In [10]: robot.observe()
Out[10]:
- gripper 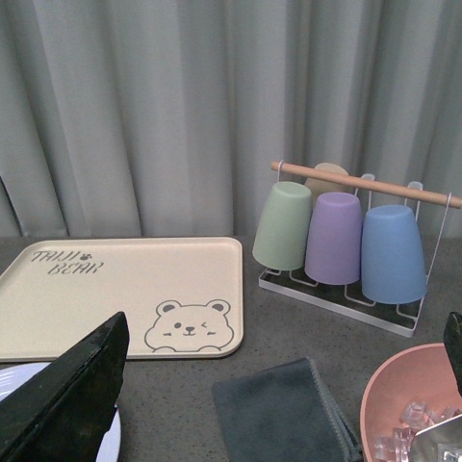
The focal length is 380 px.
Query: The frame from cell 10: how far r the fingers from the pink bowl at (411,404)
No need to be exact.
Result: approx. 34 centimetres
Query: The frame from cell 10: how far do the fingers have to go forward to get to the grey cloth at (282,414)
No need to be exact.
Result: approx. 17 centimetres
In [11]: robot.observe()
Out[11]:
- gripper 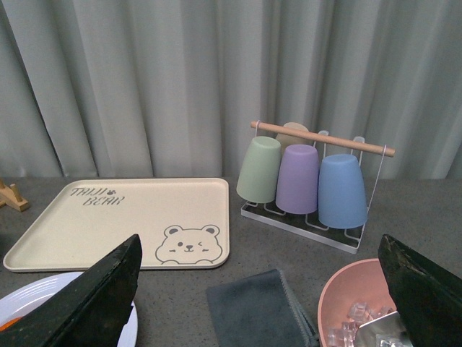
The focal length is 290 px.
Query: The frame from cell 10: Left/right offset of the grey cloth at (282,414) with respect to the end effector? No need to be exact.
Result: 3 centimetres to the right
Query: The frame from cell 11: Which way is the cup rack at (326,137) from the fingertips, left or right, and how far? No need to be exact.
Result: 16 centimetres to the right
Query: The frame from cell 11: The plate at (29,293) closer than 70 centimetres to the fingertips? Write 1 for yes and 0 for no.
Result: 1
